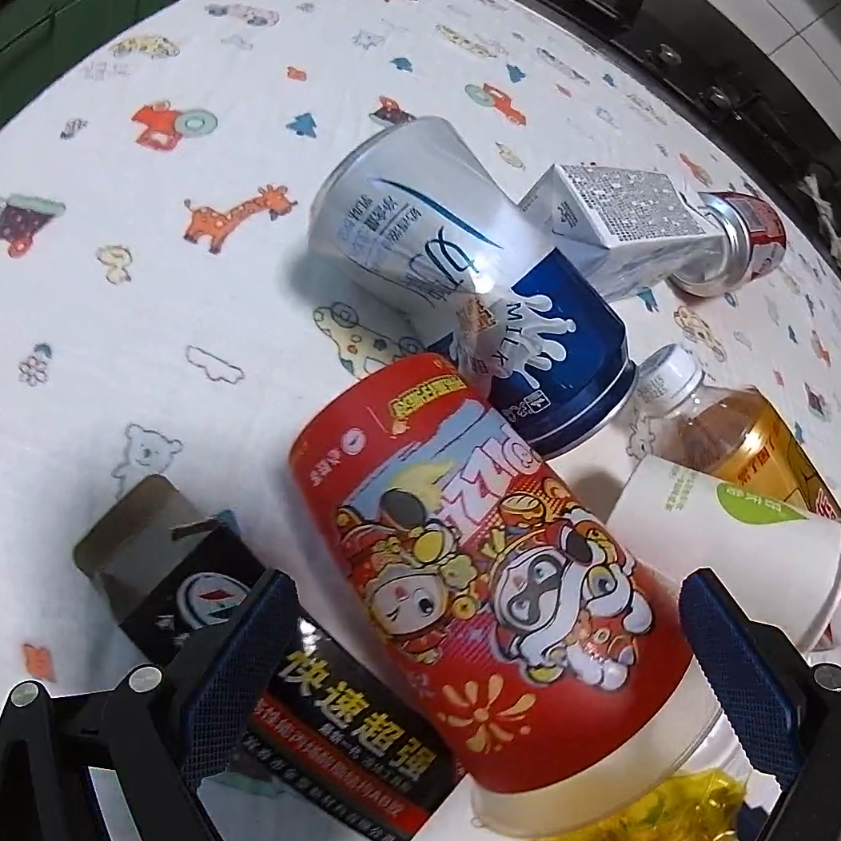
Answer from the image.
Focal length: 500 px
> Tell me the distance from the camera to the white can at pixel [407, 209]. Measure in inches.
4.7
> Tell me the distance from the camera to the cartoon-print cloth at pixel [87, 257]. Measure in inches.
5.0
> Tell me the distance from the camera to the red printed plastic cup at pixel [487, 584]. Measure in inches.
4.0
> Tell me the distance from the camera to the small carton at pixel [615, 217]. Measure in inches.
6.6
> Tell me the distance from the camera to the black box at pixel [335, 745]. Measure in inches.
4.4
> Tell me the distance from the camera to the blue milk can at pixel [551, 352]. Measure in inches.
5.2
